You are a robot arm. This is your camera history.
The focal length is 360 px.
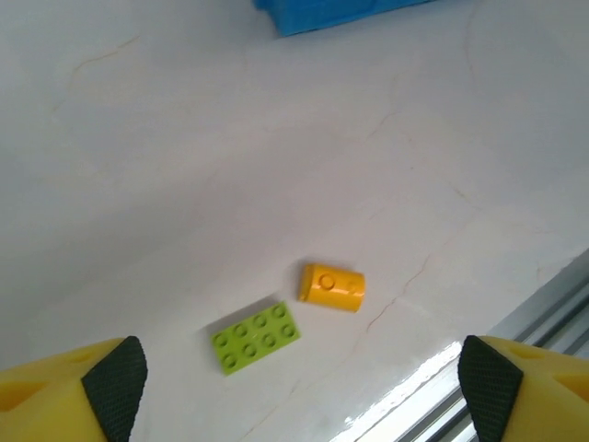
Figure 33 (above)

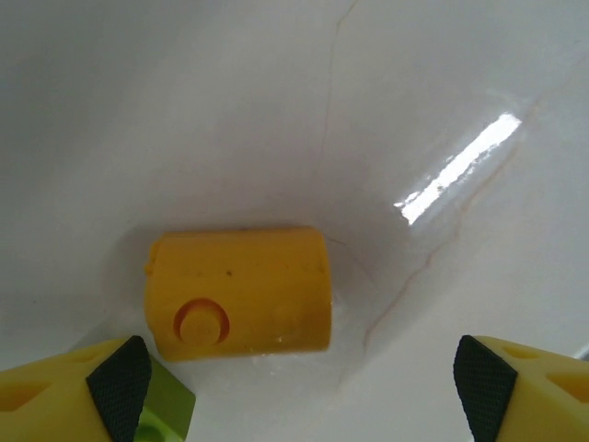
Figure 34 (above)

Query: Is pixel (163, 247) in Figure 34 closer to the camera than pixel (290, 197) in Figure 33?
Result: yes
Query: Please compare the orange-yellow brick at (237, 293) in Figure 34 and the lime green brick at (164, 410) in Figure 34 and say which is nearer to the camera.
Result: the orange-yellow brick
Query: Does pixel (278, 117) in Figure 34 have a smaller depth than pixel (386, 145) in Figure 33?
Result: yes
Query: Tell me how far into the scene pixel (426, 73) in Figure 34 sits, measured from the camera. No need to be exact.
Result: 107 millimeters
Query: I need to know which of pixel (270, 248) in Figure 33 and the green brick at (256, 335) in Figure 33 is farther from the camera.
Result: pixel (270, 248) in Figure 33
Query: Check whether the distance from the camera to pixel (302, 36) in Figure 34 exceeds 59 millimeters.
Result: yes
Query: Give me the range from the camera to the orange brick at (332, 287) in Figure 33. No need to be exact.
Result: 284 millimeters
